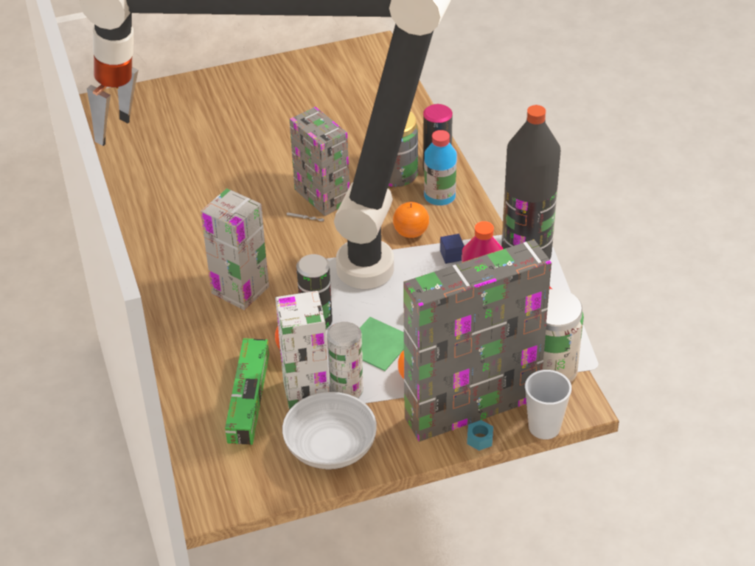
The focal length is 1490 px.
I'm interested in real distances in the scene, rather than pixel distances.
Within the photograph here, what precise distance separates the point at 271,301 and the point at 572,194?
143.9 cm

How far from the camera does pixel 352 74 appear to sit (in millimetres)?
2964

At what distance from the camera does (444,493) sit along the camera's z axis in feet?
10.14

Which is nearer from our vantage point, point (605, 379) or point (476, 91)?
point (605, 379)

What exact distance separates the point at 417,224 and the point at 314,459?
20.33 inches

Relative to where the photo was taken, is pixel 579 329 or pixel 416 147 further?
pixel 416 147

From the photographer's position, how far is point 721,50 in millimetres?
4186

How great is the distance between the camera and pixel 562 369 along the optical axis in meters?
2.32

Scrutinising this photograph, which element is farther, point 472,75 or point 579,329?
point 472,75

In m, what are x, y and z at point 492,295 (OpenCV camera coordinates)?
(0.165, 0.018, 2.129)

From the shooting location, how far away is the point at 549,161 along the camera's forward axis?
7.852 feet

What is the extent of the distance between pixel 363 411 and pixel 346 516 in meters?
0.81

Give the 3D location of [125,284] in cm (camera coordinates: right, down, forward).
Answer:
(-30.8, 0.2, 181.9)

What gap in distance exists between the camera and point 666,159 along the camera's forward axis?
384.9 cm

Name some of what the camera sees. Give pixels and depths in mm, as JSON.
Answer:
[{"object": "cup", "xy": [546, 402], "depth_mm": 2216}, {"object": "cube", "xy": [451, 248], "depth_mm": 2545}]

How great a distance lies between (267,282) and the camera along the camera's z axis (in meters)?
2.52

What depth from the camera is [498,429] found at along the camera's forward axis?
2.30 meters

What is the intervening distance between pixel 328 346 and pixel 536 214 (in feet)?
1.44
